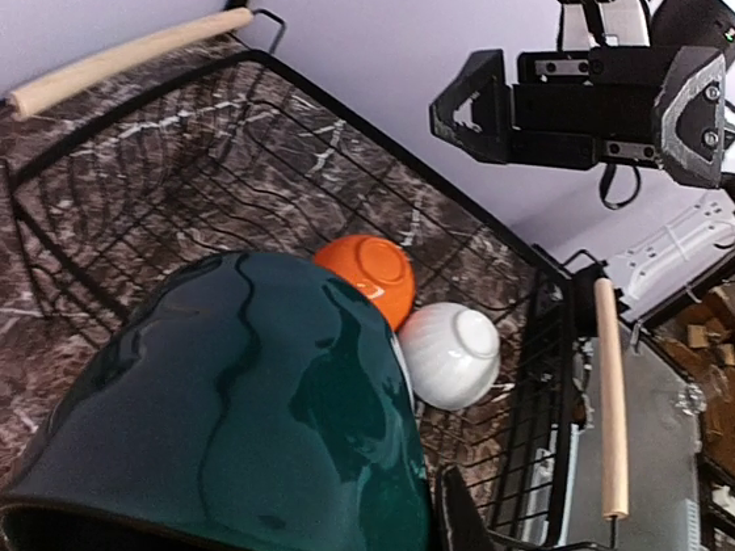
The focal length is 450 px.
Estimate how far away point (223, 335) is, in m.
0.077
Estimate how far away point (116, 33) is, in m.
0.501
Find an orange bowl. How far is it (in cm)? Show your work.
Location: (372, 263)
Edges: (337, 238), (412, 302)
Span in pixels = sqrt((412 - 337)**2 + (302 - 238)**2) = 99 px
True span ~ 9.9 cm
Distance = focal length * true span / span in pixels = 450 * 9.9 / 99 = 45.0 cm
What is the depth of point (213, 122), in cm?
54.0
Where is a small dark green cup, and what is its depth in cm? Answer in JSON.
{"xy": [240, 425], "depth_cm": 5.7}
